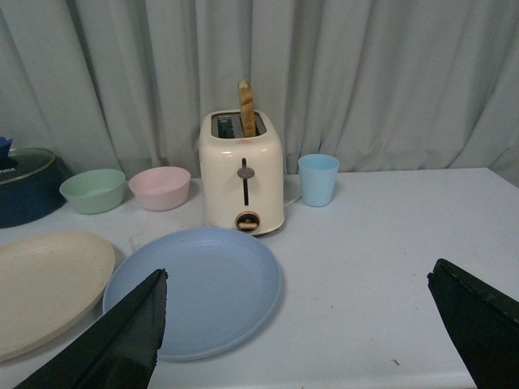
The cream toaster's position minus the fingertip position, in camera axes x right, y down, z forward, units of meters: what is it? (-0.036, -0.070, 0.370)
